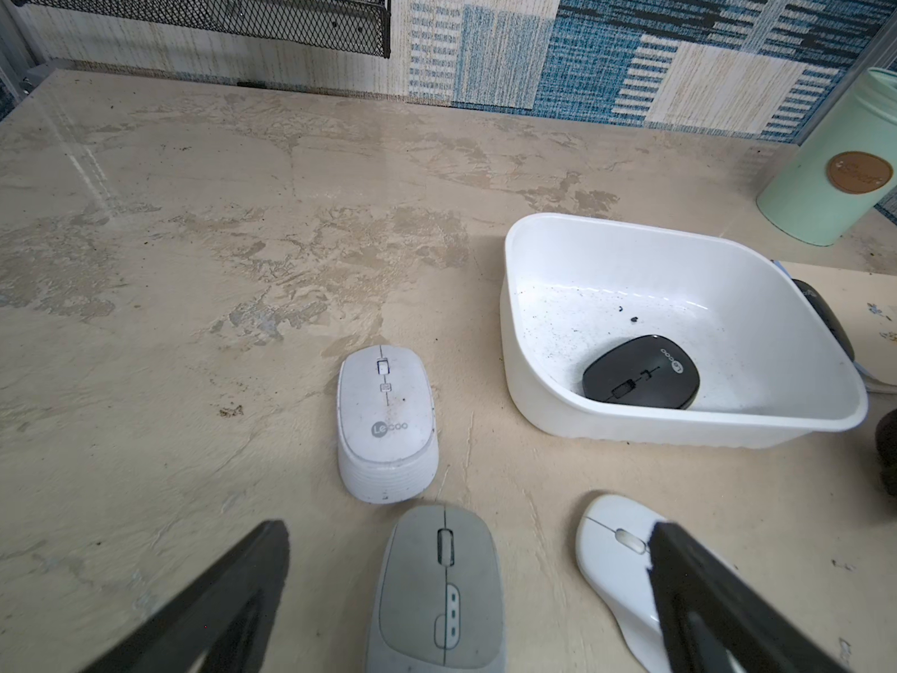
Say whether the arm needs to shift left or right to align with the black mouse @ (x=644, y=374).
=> Right.
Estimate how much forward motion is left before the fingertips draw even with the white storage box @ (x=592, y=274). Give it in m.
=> 0.253 m.
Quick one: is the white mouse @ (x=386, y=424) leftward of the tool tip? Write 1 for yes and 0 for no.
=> 1
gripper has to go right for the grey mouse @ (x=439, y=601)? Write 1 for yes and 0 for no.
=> 0
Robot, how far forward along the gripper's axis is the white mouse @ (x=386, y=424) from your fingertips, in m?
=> 0.102 m.
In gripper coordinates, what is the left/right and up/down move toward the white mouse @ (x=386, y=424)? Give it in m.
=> 0.048 m to the left and 0.052 m down.
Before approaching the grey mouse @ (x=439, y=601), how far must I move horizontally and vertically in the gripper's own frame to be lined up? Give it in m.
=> 0.015 m to the left and 0.086 m down.
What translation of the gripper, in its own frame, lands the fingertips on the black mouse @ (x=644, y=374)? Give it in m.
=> 0.117 m to the right, 0.056 m down and 0.154 m forward.
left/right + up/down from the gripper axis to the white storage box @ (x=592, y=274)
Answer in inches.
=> 4.1 in to the right and 0.9 in down.
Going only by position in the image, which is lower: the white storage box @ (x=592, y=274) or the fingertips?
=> The fingertips.
